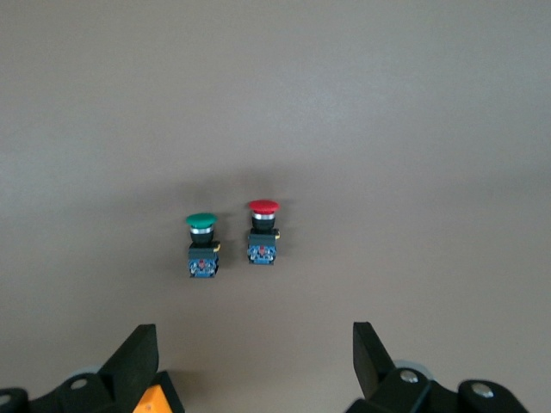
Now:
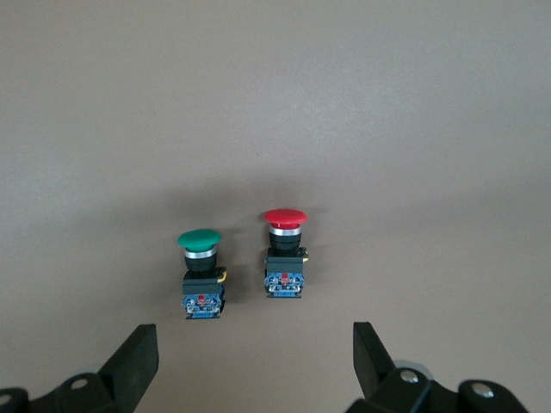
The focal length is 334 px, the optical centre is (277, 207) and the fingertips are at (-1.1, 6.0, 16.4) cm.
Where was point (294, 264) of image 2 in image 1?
[269, 240]
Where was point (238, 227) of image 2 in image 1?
[230, 212]
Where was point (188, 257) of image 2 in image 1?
[192, 232]
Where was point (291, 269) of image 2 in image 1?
[267, 243]
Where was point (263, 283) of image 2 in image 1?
[246, 253]
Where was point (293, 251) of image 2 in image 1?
[268, 231]
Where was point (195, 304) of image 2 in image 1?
[197, 266]
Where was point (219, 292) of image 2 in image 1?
[215, 258]
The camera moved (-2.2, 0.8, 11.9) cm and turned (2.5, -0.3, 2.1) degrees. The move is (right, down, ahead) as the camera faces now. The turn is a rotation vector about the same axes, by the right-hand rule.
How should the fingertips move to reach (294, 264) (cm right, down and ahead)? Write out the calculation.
In image 1: (269, 240)
Lens distortion: small
With the camera's turn undone = (269, 240) rotated by (-2.5, 0.3, -2.1) degrees = (272, 255)
Shift in x = 272 - 294 = -22 px
Pixels from centre = 272 - 277 = -5 px
Depth = (focal length * move right - pixels from centre * move ahead) / shift = (334 * (-2.2) - (-5) * 11.9) / (-22) = (-734.8 - (-59.5)) / (-22) = -675.3 / (-22) = 30.7 cm
Right of the camera = (x - centre x) * depth / focal length = (294 - 277) * 30.7 / 334 = 1.6 cm
Down from the camera = (y - centre y) * depth / focal length = (264 - 207) * 30.7 / 334 = 5.2 cm
From the fingertips = (right, down, depth) - fingertips = (1.6, 5.2, 30.7) - (-1.1, 6.0, 16.4) = (2.7, -0.8, 14.3) cm
Is that point where the fingertips would close? no
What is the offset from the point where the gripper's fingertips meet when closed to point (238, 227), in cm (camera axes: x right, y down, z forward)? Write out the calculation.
In image 1: (230, 212)
Lens distortion: small
With the camera's turn undone = (230, 212) rotated by (-2.5, 0.3, -2.1) degrees = (232, 228)
Shift in x = 232 - 238 = -6 px, too small to triangulate
Estimated depth: about 32.3 cm
Right of the camera = (x - centre x) * depth / focal length = (238 - 277) * 32.3 / 334 = -3.8 cm
Down from the camera = (y - centre y) * depth / focal length = (227 - 207) * 32.3 / 334 = 1.9 cm
From the fingertips = (right, down, depth) - fingertips = (-3.8, 1.9, 32.3) - (-1.1, 6.0, 16.4) = (-2.7, -4.1, 15.9) cm
Is that point where the fingertips would close? no
